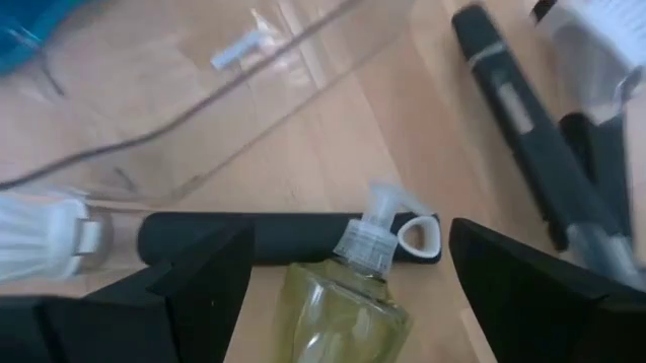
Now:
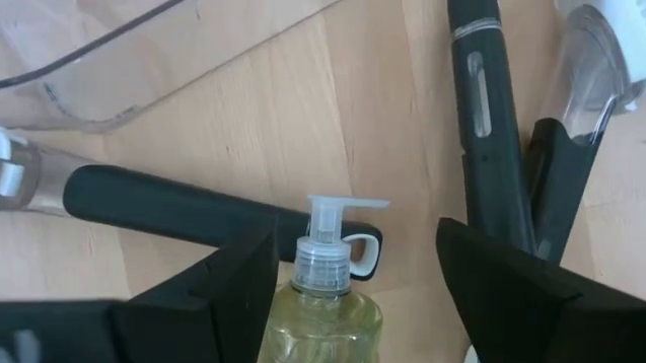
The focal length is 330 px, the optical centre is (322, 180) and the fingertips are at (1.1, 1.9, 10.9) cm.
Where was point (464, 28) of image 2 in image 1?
[479, 56]
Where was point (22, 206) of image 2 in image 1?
[102, 263]
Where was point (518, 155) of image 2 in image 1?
[564, 142]
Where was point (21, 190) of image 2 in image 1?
[101, 245]
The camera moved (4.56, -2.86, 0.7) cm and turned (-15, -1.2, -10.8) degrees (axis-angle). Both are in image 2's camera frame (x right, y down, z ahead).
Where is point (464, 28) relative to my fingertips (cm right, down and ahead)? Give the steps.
Match in image 1: (479, 56)
Lens distortion: small
Corrected for the turn = (479, 56) rotated by (15, 1.2, 10.8) degrees = (542, -18)
Parallax in x = 542 - 464 = 78 px
Pixels from centre = 542 - 322 = 220 px
Depth = (focal length * move right - pixels from centre * move ahead) / parallax = (330 * 4.56 - 220 * 0.7) / 78 = (1504.8 - 154) / 78 = 1350.8 / 78 = 17.3 cm
Right of the camera = (x - centre x) * depth / focal length = (464 - 322) * 17.3 / 330 = 7.4 cm
Down from the camera = (y - centre y) * depth / focal length = (28 - 180) * 17.3 / 330 = -8.0 cm
Offset = (right, down, depth) - fingertips = (7.4, -8.0, 17.3) - (1.1, 1.9, 10.9) = (6.3, -9.9, 6.4) cm
Between the fingers? no
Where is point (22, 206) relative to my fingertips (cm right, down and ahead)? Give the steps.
Match in image 1: (102, 263)
Lens distortion: small
Corrected for the turn = (102, 263) rotated by (15, 1.2, 10.8) degrees = (112, 134)
Parallax in x = 112 - 22 = 90 px
Pixels from centre = 112 - 322 = -210 px
Depth = (focal length * move right - pixels from centre * move ahead) / parallax = (330 * 4.56 - (-210) * 0.7) / 90 = (1504.8 - (-147)) / 90 = 1651.8 / 90 = 18.4 cm
Right of the camera ~ -16.9 cm
Down from the camera ~ 1.4 cm
Offset = (right, down, depth) - fingertips = (-16.9, 1.4, 18.4) - (1.1, 1.9, 10.9) = (-18.0, -0.5, 7.5) cm
Between the fingers? no
